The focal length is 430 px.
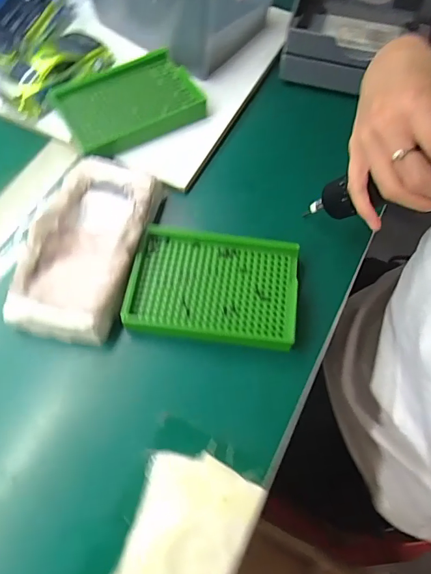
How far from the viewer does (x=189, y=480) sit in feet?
1.019

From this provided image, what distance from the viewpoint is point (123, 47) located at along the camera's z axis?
1.787ft

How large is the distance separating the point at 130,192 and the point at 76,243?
0.217 ft

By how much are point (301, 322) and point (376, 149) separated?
0.149 meters

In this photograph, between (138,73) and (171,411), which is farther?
(138,73)

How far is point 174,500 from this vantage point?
12.00 inches

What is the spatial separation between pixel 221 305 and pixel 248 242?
61 mm

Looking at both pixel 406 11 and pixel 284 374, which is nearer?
pixel 284 374

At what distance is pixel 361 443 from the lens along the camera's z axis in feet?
1.520

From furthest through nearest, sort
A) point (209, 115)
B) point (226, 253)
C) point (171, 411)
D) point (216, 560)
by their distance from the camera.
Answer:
point (209, 115) → point (226, 253) → point (171, 411) → point (216, 560)

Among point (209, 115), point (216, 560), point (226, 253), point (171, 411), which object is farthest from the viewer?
point (209, 115)

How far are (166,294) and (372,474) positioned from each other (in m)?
0.298

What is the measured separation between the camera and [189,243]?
1.264ft

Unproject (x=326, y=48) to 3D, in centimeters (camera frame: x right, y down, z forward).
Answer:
(11.4, -24.4, 44.4)

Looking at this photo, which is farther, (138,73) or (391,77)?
(138,73)

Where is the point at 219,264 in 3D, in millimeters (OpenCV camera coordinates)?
(3, -20, 378)

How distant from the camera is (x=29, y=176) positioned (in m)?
0.430

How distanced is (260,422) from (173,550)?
4.17 inches

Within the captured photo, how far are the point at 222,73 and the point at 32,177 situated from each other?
23.5cm

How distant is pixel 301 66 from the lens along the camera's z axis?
1.525 ft

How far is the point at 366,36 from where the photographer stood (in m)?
0.462

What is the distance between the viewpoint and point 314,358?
35.4cm

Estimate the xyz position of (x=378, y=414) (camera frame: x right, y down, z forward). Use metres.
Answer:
(0.165, 0.129, 0.440)
